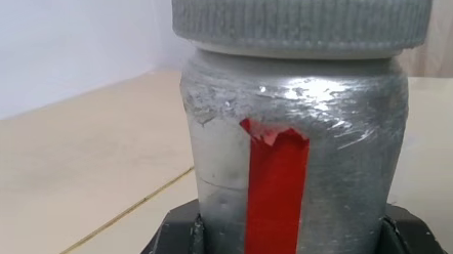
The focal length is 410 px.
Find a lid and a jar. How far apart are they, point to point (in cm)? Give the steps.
Lid: pixel (302, 12), depth: about 5.8 cm
Jar: pixel (295, 247), depth: about 6.9 cm
Difference across the image: about 3.5 cm
Depth difference = 6.9 - 5.8 = 1.1 cm
Total distance = sqrt(difference across the image^2 + depth difference^2) = sqrt(3.5^2 + 1.1^2) = 3.7 cm
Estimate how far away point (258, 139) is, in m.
0.06
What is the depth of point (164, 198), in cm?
32.6
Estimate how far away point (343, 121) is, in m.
0.06
